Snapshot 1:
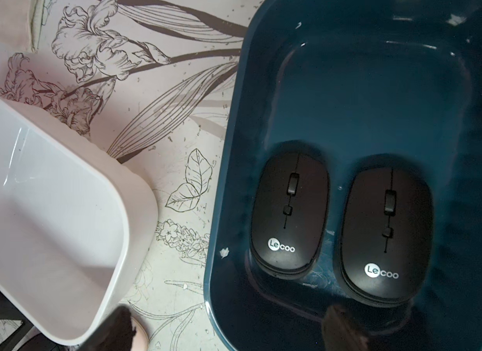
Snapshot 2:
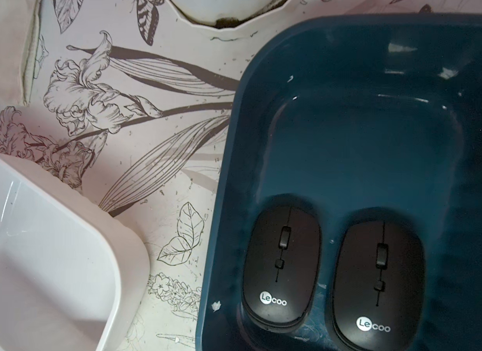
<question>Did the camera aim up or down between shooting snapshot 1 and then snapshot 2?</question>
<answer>Up</answer>
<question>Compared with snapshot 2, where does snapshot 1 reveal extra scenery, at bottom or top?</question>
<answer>Bottom</answer>
